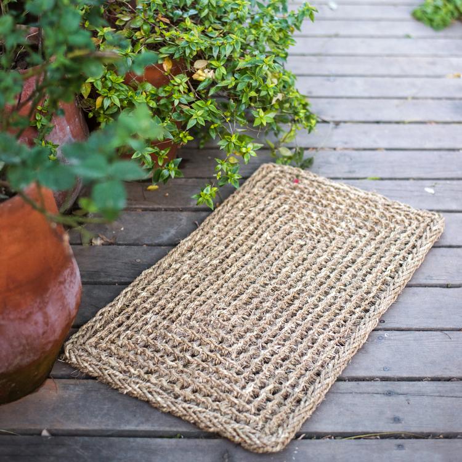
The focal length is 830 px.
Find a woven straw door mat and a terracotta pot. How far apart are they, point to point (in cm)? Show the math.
Woven straw door mat: pixel (259, 305), depth ≈ 172.9 cm
Terracotta pot: pixel (58, 134), depth ≈ 177.3 cm
Difference in the image plane ≈ 56.2 cm
Depth difference = 177.3 - 172.9 = 4.4 cm
Total distance = sqrt(difference in the image plane^2 + depth difference^2) = sqrt(56.2^2 + 4.4^2) = 56.4 cm
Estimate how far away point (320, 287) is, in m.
1.77
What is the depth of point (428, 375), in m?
1.64
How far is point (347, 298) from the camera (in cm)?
174.6
